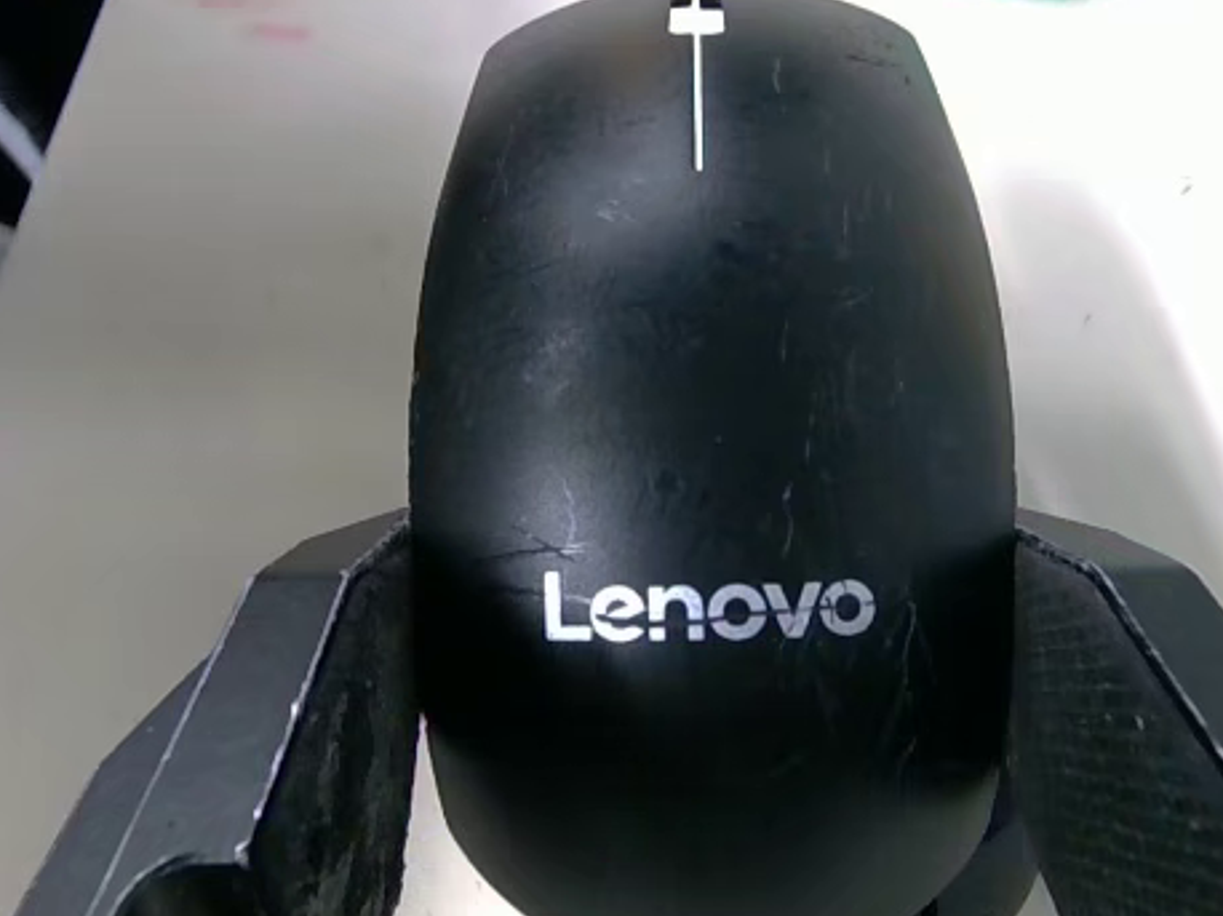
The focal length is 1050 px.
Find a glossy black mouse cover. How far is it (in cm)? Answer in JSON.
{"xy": [716, 490], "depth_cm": 8.2}
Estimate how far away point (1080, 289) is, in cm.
19.8
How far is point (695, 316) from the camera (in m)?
0.09
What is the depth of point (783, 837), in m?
0.08
